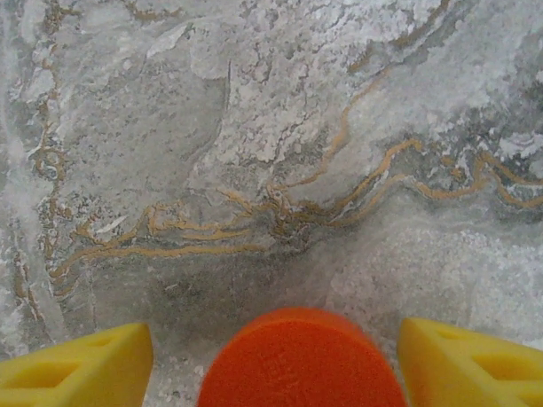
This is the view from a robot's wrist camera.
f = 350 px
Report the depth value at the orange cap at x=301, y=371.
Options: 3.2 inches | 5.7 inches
3.2 inches
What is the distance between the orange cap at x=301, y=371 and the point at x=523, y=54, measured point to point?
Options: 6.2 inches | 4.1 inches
4.1 inches
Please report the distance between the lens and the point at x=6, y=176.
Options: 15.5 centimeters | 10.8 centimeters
10.8 centimeters
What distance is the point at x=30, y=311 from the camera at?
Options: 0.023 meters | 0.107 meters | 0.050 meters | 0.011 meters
0.107 meters
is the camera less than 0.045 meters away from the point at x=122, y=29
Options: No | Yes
No
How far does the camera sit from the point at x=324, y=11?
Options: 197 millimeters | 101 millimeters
101 millimeters
